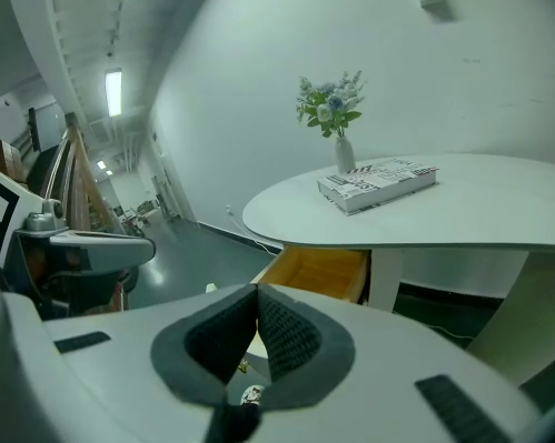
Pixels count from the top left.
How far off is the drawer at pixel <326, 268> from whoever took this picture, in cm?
48.9
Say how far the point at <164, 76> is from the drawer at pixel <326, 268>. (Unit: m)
2.556
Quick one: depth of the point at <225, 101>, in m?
0.989
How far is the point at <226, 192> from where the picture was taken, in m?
1.542
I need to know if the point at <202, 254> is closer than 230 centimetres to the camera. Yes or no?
Yes.
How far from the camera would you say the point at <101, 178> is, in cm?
275.1
